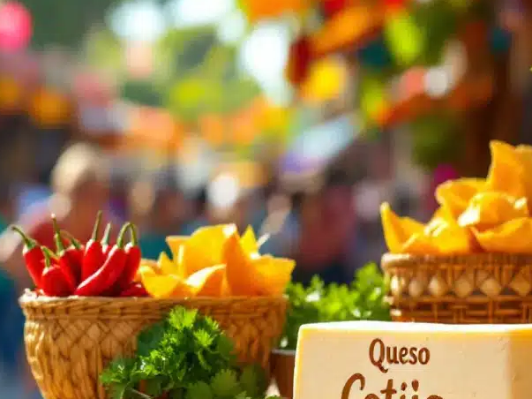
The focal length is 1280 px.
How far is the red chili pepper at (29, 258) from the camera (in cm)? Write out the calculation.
Endpoints: (17, 226), (39, 290)
Physical span ≈ 10.5 cm
Apparent span = sqrt((39 - 17)^2 + (290 - 226)^2) = 68 px
Distance from the camera = focal length * physical span / apparent span = 1280 * 10.5 / 68 = 197.6 cm
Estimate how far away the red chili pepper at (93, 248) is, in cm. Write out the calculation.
Endpoints: (101, 214), (88, 277)
Physical span ≈ 9.6 cm
Apparent span = sqrt((101 - 88)^2 + (277 - 214)^2) = 64 px
Distance from the camera = focal length * physical span / apparent span = 1280 * 9.6 / 64 = 192.0 cm
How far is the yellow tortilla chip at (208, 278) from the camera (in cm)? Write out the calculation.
Endpoints: (184, 281), (227, 281)
Physical span ≈ 6.4 cm
Apparent span = 227 - 184 = 43 px
Distance from the camera = focal length * physical span / apparent span = 1280 * 6.4 / 43 = 190.5 cm
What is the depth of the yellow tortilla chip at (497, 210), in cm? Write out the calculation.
Endpoints: (457, 219), (527, 201)
Physical span ≈ 10.7 cm
Apparent span = sqrt((527 - 457)^2 + (219 - 201)^2) = 72 px
Distance from the camera = focal length * physical span / apparent span = 1280 * 10.7 / 72 = 190.2 cm
